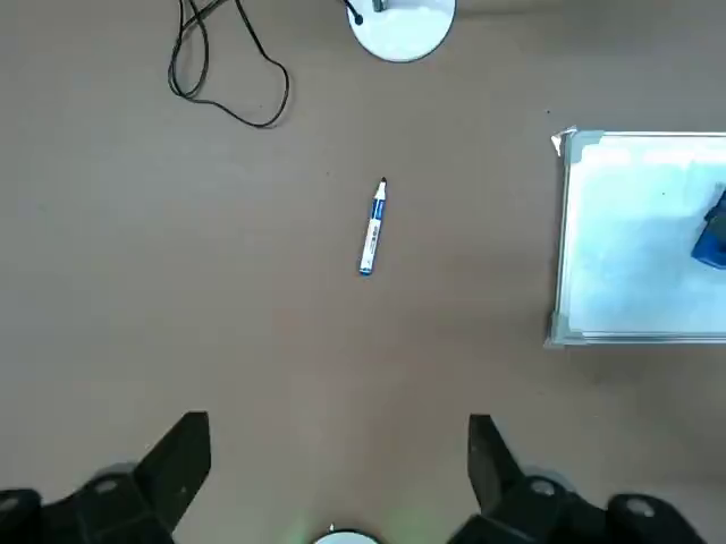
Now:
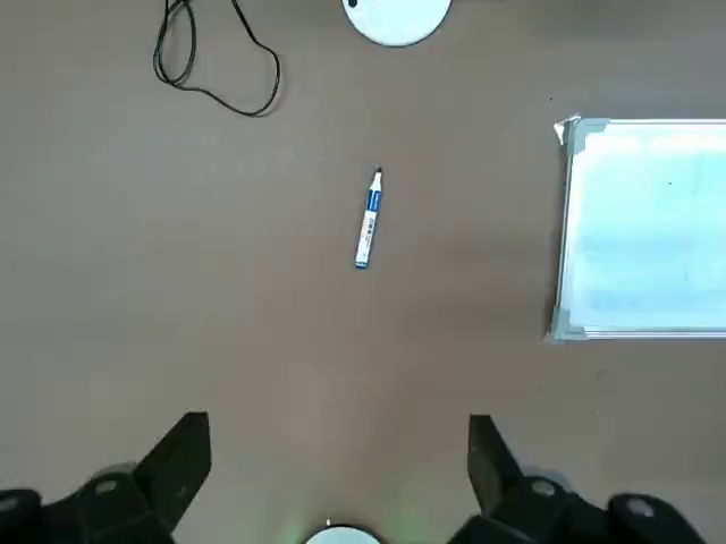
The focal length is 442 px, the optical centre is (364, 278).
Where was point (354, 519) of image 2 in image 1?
[356, 524]
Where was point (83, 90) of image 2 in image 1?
[99, 102]
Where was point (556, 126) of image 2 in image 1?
[553, 138]
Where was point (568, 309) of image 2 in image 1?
[567, 315]
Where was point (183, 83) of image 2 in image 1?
[195, 96]
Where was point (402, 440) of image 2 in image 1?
[404, 444]
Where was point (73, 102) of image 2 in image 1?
[89, 114]
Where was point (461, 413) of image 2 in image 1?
[462, 418]
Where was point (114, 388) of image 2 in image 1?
[122, 391]
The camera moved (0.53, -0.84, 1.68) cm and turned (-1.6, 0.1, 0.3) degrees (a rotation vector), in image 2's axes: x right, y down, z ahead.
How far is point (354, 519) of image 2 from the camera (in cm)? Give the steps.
Same point in image 1: (356, 524)
Lens distortion: small
With the camera's turn undone = (356, 524) rotated by (1.6, -0.1, -0.3) degrees = (357, 508)
Shift in y = 508 - 519 = -11 px
Pixels from centre = 508 - 278 = 230 px
Depth = (focal length * move down - pixels from centre * move ahead) / shift = (442 * (-0.84) - 230 * 1.68) / (-11) = (-371.28 - 386.4) / (-11) = -757.68 / (-11) = 68.9 cm
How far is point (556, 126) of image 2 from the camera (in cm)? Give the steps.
Same point in image 1: (553, 138)
Lens distortion: small
With the camera's turn undone = (553, 138) rotated by (1.6, -0.1, -0.3) degrees = (553, 123)
Shift in x = 553 - 556 = -3 px, too small to triangulate
Estimated depth ~ 57.2 cm
